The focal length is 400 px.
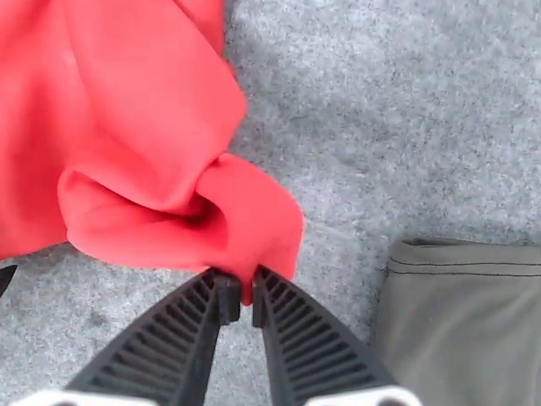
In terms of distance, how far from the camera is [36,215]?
204 mm

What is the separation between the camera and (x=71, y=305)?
242 millimetres

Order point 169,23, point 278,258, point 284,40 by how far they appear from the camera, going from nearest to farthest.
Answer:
point 278,258 → point 169,23 → point 284,40

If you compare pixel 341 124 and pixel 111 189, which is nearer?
pixel 111 189

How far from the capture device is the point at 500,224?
259mm

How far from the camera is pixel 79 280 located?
0.241 meters

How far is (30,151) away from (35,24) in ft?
0.205

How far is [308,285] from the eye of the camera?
0.828 ft

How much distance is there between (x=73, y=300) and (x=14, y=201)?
0.074 m

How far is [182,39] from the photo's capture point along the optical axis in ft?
0.610

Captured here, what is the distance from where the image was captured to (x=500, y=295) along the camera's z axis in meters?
0.240

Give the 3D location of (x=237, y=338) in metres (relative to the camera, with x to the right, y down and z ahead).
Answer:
(-0.021, 0.084, 0.253)

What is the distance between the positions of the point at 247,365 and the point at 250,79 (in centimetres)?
17.5

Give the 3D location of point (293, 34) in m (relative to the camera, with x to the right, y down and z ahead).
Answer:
(0.013, -0.096, 0.233)

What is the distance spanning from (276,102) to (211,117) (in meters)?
0.070

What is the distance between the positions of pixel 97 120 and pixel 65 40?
1.80 inches

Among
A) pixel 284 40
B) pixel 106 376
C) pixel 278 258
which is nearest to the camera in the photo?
pixel 106 376

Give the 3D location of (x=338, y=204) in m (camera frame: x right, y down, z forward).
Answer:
(0.041, 0.001, 0.247)

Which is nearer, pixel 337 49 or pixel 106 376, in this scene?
pixel 106 376

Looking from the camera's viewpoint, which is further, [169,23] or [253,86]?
[253,86]

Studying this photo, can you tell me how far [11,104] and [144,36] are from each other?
0.249 feet

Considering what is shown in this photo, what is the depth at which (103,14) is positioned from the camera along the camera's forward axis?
182mm

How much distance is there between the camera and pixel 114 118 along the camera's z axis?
18.4cm
